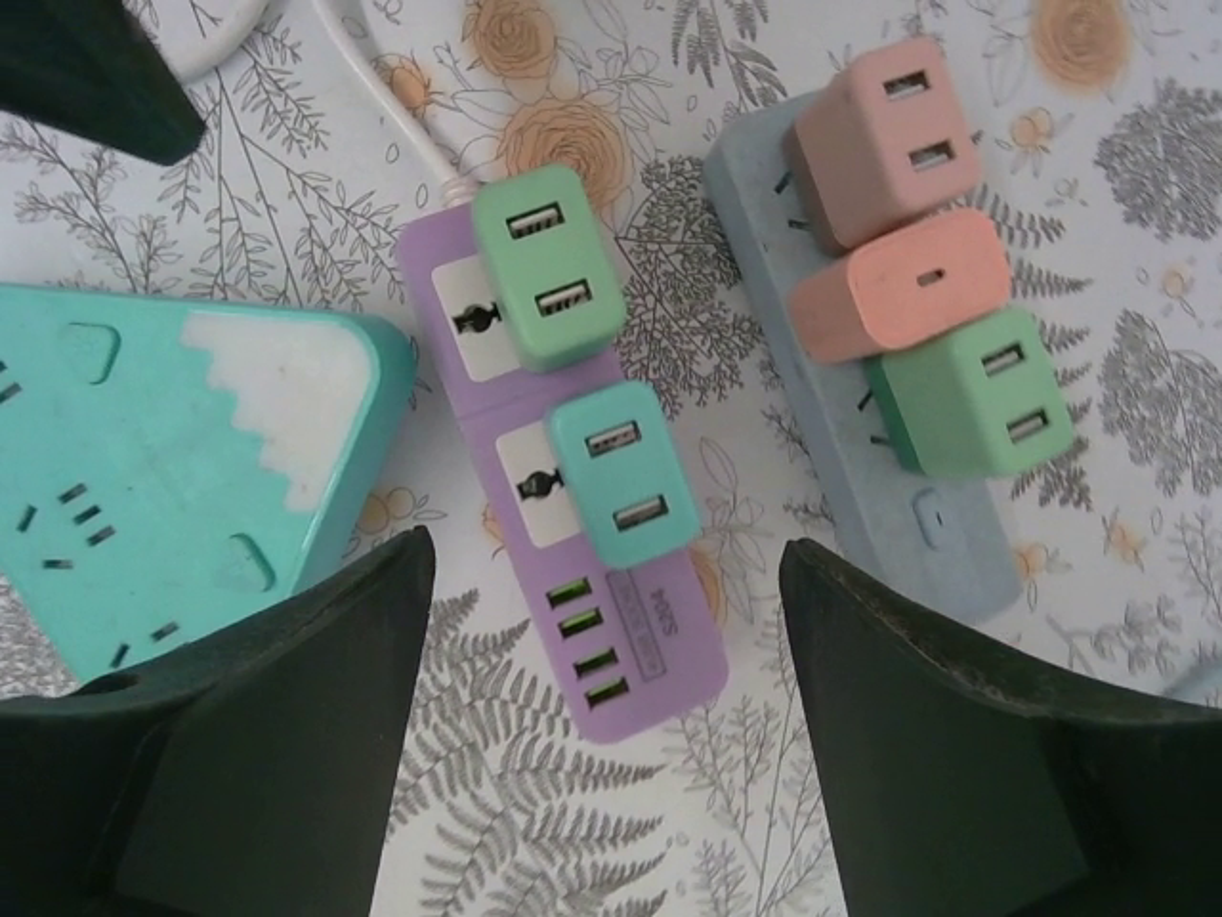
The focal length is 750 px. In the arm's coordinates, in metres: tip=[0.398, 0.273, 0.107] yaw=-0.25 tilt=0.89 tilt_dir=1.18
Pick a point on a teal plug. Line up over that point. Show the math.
Teal plug: at (621, 474)
Spot straight below the gripper: (591, 541)
Offset right in the picture ~ 0.006 m
Offset up in the picture ~ 0.015 m
Picture right, in the arm's axes = (cos(yaw), sin(yaw)) = (cos(-0.25), sin(-0.25)) = (0.969, -0.247)
Picture up, in the arm's axes = (-sin(yaw), cos(yaw)) = (0.247, 0.969)
Move = offset right * picture right + offset up * picture up = 0.006 * (0.969, -0.247) + 0.015 * (0.247, 0.969) = (0.010, 0.013) m
Target = tip + move = (0.398, 0.273) + (0.010, 0.013) = (0.408, 0.286) m
Distance to move = sqrt(0.010**2 + 0.013**2) = 0.016 m
Lined up already (within 0.02 m)? 0.016 < 0.02, so yes
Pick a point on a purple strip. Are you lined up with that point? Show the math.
Purple strip: at (640, 660)
Spot straight below the gripper: (591, 541)
Offset right in the picture ~ 0.021 m
Offset up in the picture ~ -0.039 m
Picture right, in the arm's axes = (cos(yaw), sin(yaw)) = (cos(-0.25), sin(-0.25)) = (0.969, -0.247)
Picture up, in the arm's axes = (-sin(yaw), cos(yaw)) = (0.247, 0.969)
Move = offset right * picture right + offset up * picture up = 0.021 * (0.969, -0.247) + (-0.039) * (0.247, 0.969) = (0.011, -0.043) m
Target = tip + move = (0.398, 0.273) + (0.011, -0.043) = (0.409, 0.230) m
Distance to move = sqrt(0.011**2 + (-0.043)**2) = 0.044 m
Lined up (within 0.02 m)? 0.044 >= 0.02, so no
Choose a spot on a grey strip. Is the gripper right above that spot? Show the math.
Grey strip: at (955, 564)
Spot straight below the gripper: (591, 541)
Offset right in the picture ~ 0.123 m
Offset up in the picture ~ -0.013 m
Picture right, in the arm's axes = (cos(yaw), sin(yaw)) = (cos(-0.25), sin(-0.25)) = (0.969, -0.247)
Picture up, in the arm's axes = (-sin(yaw), cos(yaw)) = (0.247, 0.969)
Move = offset right * picture right + offset up * picture up = 0.123 * (0.969, -0.247) + (-0.013) * (0.247, 0.969) = (0.116, -0.043) m
Target = tip + move = (0.398, 0.273) + (0.116, -0.043) = (0.514, 0.230) m
Distance to move = sqrt(0.116**2 + (-0.043)**2) = 0.124 m
Lined up (within 0.02 m)? 0.124 >= 0.02, so no
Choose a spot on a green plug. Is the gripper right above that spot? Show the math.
Green plug: at (545, 268)
Spot straight below the gripper: (591, 541)
Offset right in the picture ~ -0.011 m
Offset up in the picture ~ 0.060 m
Picture right, in the arm's axes = (cos(yaw), sin(yaw)) = (cos(-0.25), sin(-0.25)) = (0.969, -0.247)
Picture up, in the arm's axes = (-sin(yaw), cos(yaw)) = (0.247, 0.969)
Move = offset right * picture right + offset up * picture up = -0.011 * (0.969, -0.247) + 0.060 * (0.247, 0.969) = (0.004, 0.061) m
Target = tip + move = (0.398, 0.273) + (0.004, 0.061) = (0.402, 0.334) m
Distance to move = sqrt(0.004**2 + 0.061**2) = 0.061 m
Lined up (within 0.02 m)? 0.061 >= 0.02, so no
